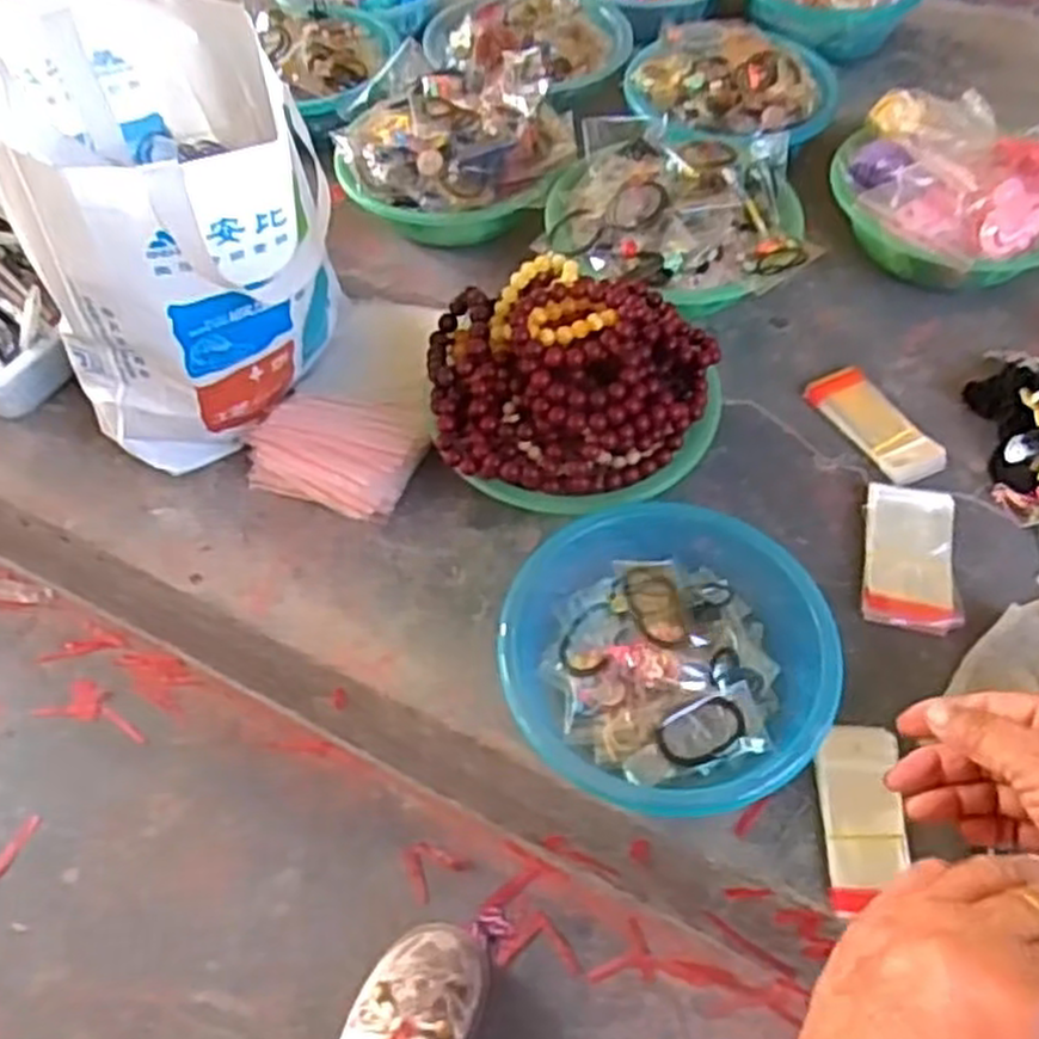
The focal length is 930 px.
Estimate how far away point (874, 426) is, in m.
0.801
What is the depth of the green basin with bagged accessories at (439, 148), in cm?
96.4
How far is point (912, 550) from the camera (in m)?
0.715
